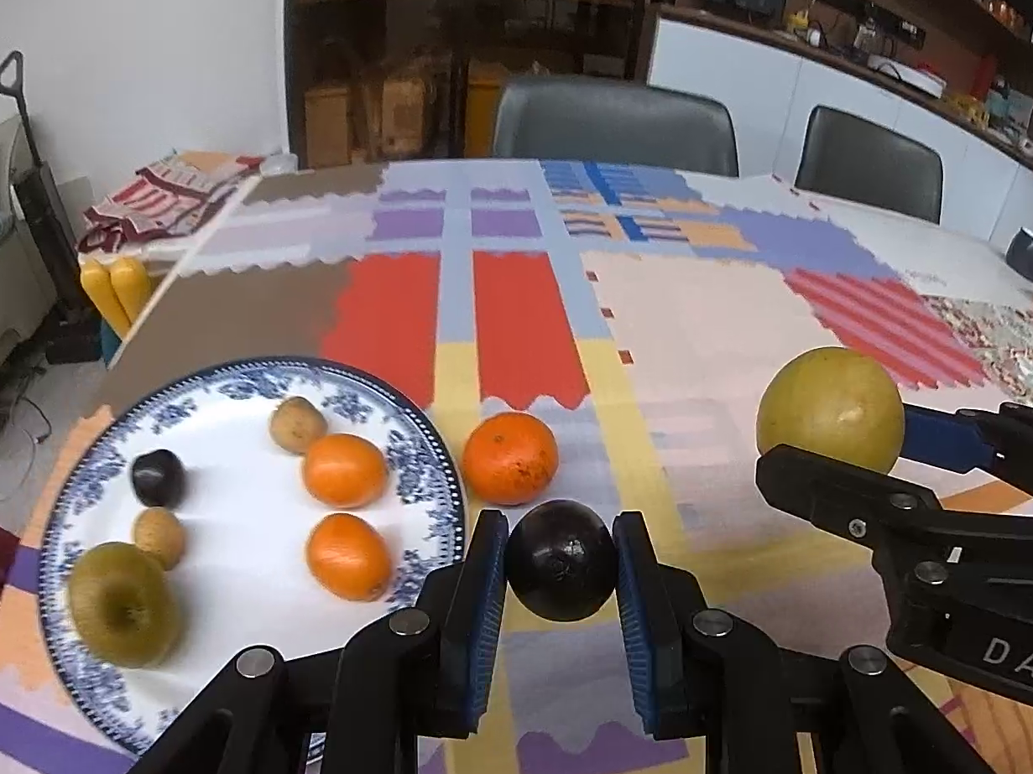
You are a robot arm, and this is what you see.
Question: Looking from the camera, where would a wedge on the orange located at x=509, y=457 stop it from drifting sideways into the small dark fruit located at x=157, y=478, right or left?
Answer: left

Question: For a person standing opposite the camera and facing it, which side of the orange located at x=509, y=457 is the small dark fruit located at x=157, y=478 on from their point of view, right or left?
Answer: right

Question: If the hand sits mid-frame, which side of it, left or right, has less room to spare because of the blue-and-white plate located at x=231, y=548?
Answer: left

Question: Adding atmospheric haze in post, where far objects fade toward gray, which of the small dark fruit located at x=157, y=478 or the dark round fruit located at x=562, y=562 would keep more of its original color?
Answer: the dark round fruit

